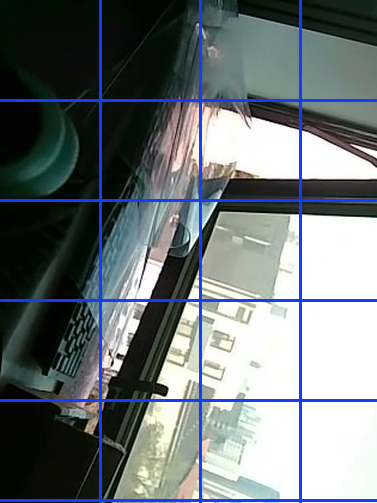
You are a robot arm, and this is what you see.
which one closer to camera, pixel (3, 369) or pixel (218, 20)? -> pixel (3, 369)
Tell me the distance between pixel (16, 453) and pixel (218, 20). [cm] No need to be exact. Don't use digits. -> sixty-six centimetres
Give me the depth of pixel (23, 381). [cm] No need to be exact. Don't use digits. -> fifty-eight centimetres
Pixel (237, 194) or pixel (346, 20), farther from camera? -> pixel (237, 194)
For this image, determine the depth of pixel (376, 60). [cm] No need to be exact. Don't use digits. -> eighty-one centimetres
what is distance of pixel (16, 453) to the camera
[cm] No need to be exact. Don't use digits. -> fifty-one centimetres
